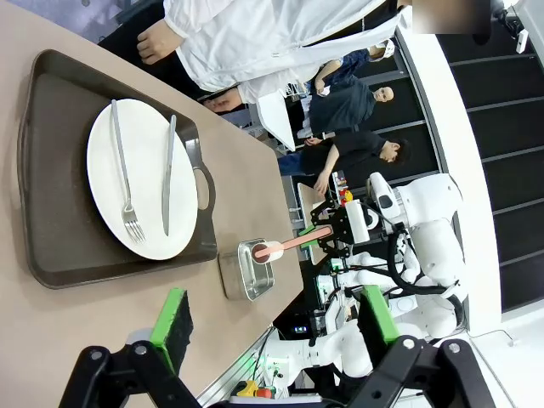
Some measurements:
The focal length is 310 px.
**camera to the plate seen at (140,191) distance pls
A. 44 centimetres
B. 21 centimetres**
A. 44 centimetres

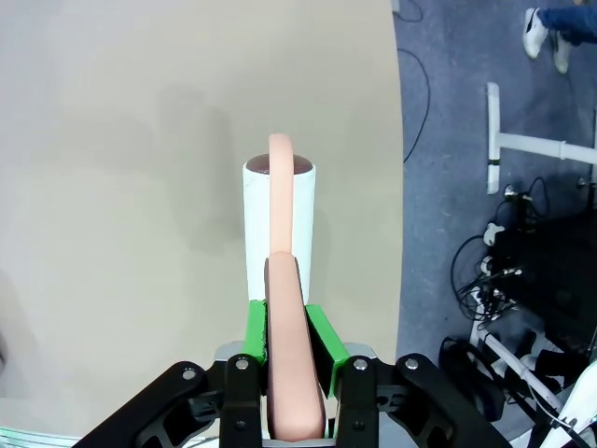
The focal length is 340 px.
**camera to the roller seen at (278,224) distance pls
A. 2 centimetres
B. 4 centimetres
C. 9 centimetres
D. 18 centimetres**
D. 18 centimetres

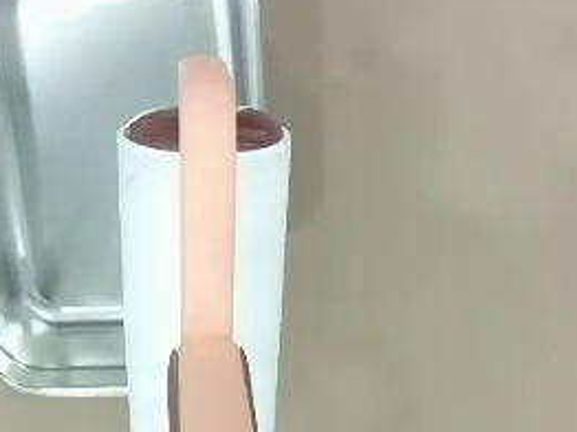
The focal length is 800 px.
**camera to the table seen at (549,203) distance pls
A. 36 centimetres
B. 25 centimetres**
A. 36 centimetres

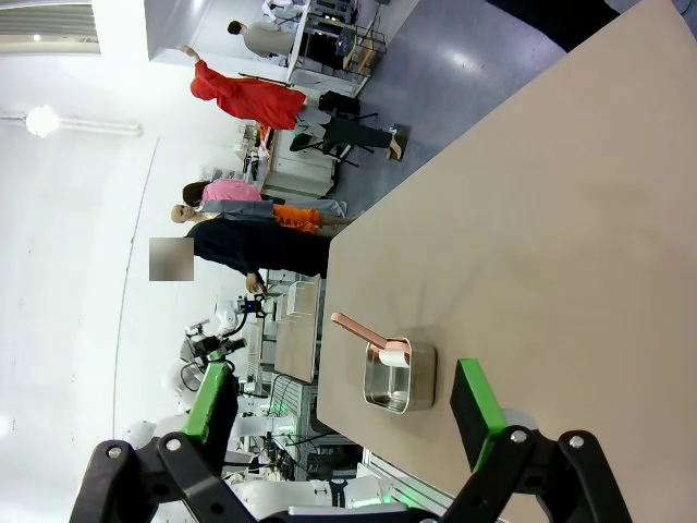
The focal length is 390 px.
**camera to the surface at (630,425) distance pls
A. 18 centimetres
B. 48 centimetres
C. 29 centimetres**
C. 29 centimetres

